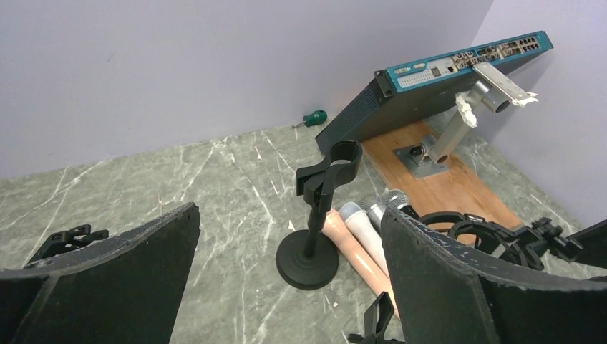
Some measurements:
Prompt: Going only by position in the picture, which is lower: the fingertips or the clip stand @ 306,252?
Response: The clip stand @ 306,252.

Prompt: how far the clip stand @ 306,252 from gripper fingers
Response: Approximately 38.9 centimeters.

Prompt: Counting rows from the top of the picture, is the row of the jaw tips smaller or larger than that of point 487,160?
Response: Larger.

